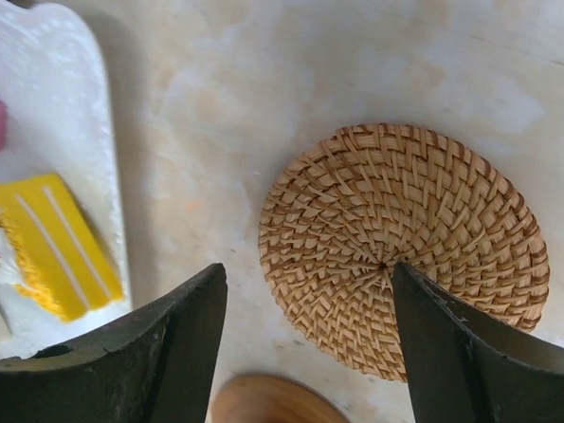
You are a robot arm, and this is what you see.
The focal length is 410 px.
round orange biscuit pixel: Not in the image.
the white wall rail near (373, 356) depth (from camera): White wall rail not found.
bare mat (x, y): (403, 231)
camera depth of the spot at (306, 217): 0.155 meters.
